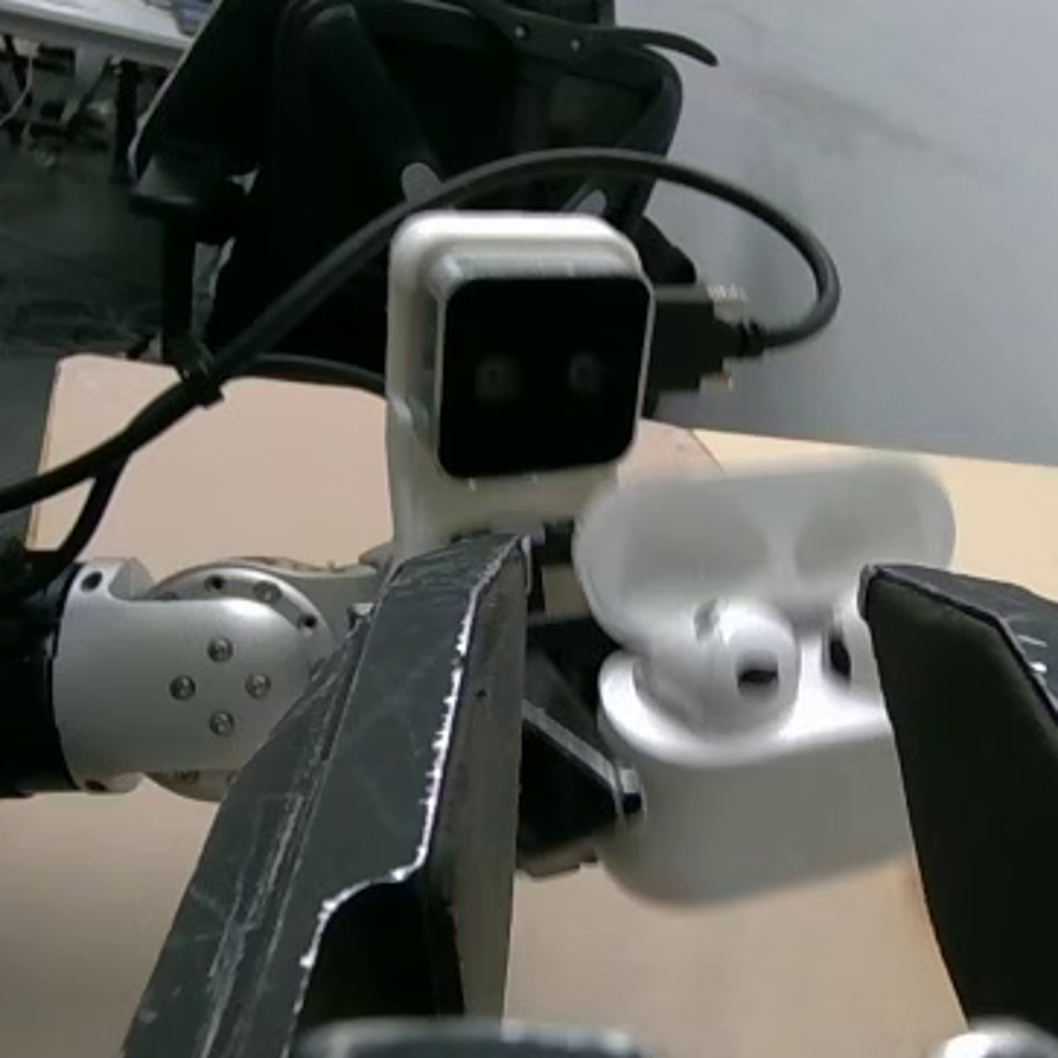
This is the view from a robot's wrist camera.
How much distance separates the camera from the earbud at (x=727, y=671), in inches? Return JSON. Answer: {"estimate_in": 6}
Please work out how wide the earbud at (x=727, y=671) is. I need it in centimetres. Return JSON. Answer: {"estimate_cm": 2}
